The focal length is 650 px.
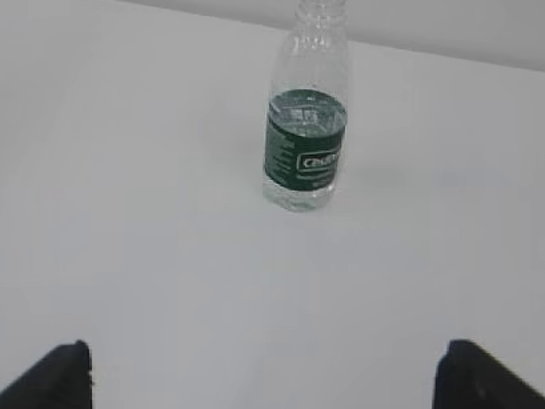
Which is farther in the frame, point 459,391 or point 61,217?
point 61,217

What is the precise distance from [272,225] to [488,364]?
407 millimetres

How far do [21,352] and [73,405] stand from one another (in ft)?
1.113

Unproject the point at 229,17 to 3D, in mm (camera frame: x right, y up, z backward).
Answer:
(-50, 217, -770)

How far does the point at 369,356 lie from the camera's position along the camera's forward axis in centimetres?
42.6

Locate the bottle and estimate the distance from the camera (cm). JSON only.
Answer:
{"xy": [305, 105], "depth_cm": 45.9}

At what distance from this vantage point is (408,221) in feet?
1.706

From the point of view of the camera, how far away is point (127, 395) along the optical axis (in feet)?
1.295

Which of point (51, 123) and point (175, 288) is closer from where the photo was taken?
point (175, 288)

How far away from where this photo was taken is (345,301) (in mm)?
458

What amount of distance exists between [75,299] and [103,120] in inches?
7.82

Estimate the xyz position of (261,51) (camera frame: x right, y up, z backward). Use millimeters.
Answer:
(-11, 159, -685)

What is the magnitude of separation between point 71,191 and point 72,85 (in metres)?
0.145

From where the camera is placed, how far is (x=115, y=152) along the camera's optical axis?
0.556m

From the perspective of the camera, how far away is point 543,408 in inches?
3.53

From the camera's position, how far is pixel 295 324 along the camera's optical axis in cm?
44.1

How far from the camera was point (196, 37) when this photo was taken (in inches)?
27.38
